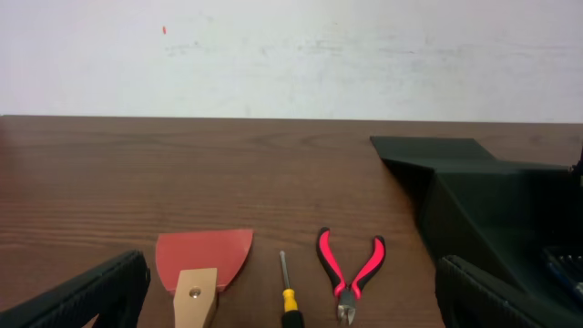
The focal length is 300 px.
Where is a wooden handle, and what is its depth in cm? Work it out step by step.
Location: (195, 295)
Opposite edges: (174, 297), (216, 297)
Apparent size = 216 - 174 = 42 px
Actual size ≈ 3.5 cm
Distance = focal length × actual size / apparent size = 300 × 3.5 / 42 = 25.0 cm
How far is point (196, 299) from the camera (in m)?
0.25
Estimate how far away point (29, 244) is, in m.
0.32
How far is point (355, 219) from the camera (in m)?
0.37
